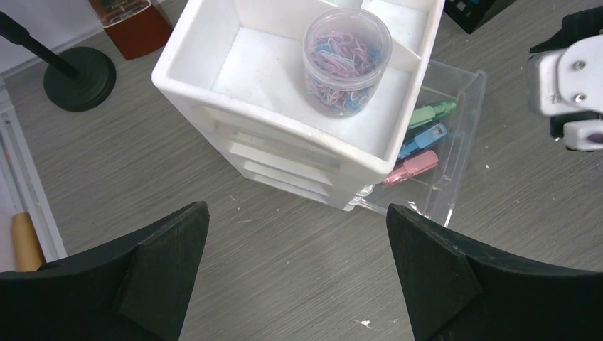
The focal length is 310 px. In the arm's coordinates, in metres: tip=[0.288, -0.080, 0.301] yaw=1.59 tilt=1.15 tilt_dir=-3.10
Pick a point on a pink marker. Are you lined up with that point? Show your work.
Pink marker: pixel (422, 163)
Spot straight below the gripper: (309, 242)
Gap right in the picture ≈ 0.155 m
Gap up in the picture ≈ 0.102 m
Picture right, in the arm's axes = (cos(yaw), sin(yaw)) = (cos(1.59), sin(1.59)) = (-0.019, 1.000)
Picture up, in the arm's axes = (-sin(yaw), cos(yaw)) = (-1.000, -0.019)
Move = gap right × picture right + gap up × picture up = 0.155 × (-0.019, 1.000) + 0.102 × (-1.000, -0.019) = (-0.105, 0.153) m
New position = tip + move = (0.288, -0.080) + (-0.105, 0.153) = (0.183, 0.073) m
Length of the move = √((-0.105)² + 0.153²) = 0.186 m
Lined up (within 0.02 m)? 0.186 ≥ 0.02, so no
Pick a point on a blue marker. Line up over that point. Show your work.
Blue marker: pixel (434, 134)
Spot straight below the gripper: (309, 242)
Gap right in the picture ≈ 0.179 m
Gap up in the picture ≈ 0.146 m
Picture right, in the arm's axes = (cos(yaw), sin(yaw)) = (cos(1.59), sin(1.59)) = (-0.019, 1.000)
Picture up, in the arm's axes = (-sin(yaw), cos(yaw)) = (-1.000, -0.019)
Move = gap right × picture right + gap up × picture up = 0.179 × (-0.019, 1.000) + 0.146 × (-1.000, -0.019) = (-0.149, 0.176) m
New position = tip + move = (0.288, -0.080) + (-0.149, 0.176) = (0.139, 0.096) m
Length of the move = √((-0.149)² + 0.176²) = 0.231 m
Lined up to begin with (within 0.02 m)? 0.231 ≥ 0.02, so no
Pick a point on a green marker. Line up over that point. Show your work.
Green marker: pixel (434, 111)
Spot straight below the gripper: (309, 242)
Gap right in the picture ≈ 0.181 m
Gap up in the picture ≈ 0.179 m
Picture right, in the arm's axes = (cos(yaw), sin(yaw)) = (cos(1.59), sin(1.59)) = (-0.019, 1.000)
Picture up, in the arm's axes = (-sin(yaw), cos(yaw)) = (-1.000, -0.019)
Move = gap right × picture right + gap up × picture up = 0.181 × (-0.019, 1.000) + 0.179 × (-1.000, -0.019) = (-0.182, 0.178) m
New position = tip + move = (0.288, -0.080) + (-0.182, 0.178) = (0.106, 0.098) m
Length of the move = √((-0.182)² + 0.178²) = 0.255 m
Lined up to begin with (within 0.02 m)? 0.255 ≥ 0.02, so no
